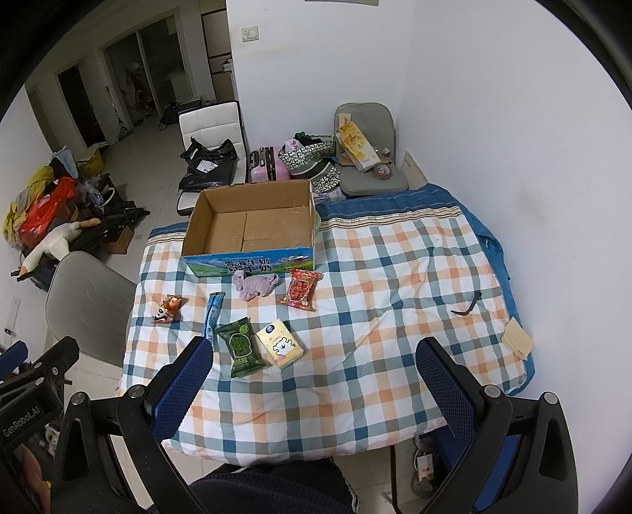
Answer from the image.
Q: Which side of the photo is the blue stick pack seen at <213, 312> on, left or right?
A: left
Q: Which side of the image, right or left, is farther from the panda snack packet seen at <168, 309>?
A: right
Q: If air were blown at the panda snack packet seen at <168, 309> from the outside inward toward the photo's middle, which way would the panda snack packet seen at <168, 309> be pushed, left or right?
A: right
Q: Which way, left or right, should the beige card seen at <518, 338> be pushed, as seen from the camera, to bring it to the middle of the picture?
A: left
